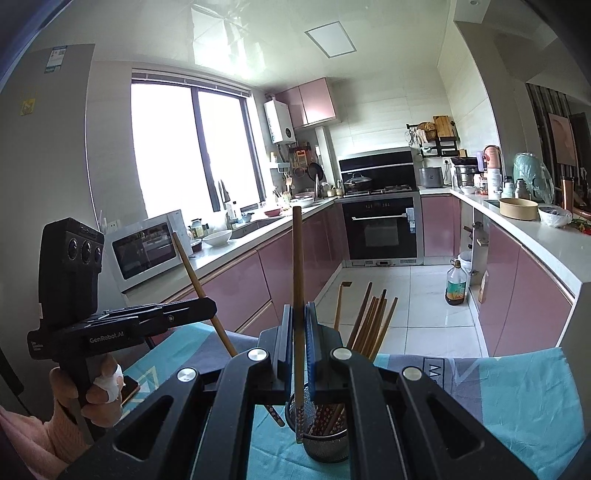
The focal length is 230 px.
Q1. Hey, which is nearer the camera, the holder at (324, 442) or the point at (139, 180)?
A1. The holder at (324, 442)

Q2. Give the depth of the point at (448, 148) relative to the camera.
A2. 6ft

Q3. What's the length of the vector from the holder at (324, 442) to the point at (258, 331)?
A3. 3ft

Q4. At what distance from the camera does the point at (475, 247) appear?
A4. 4ft

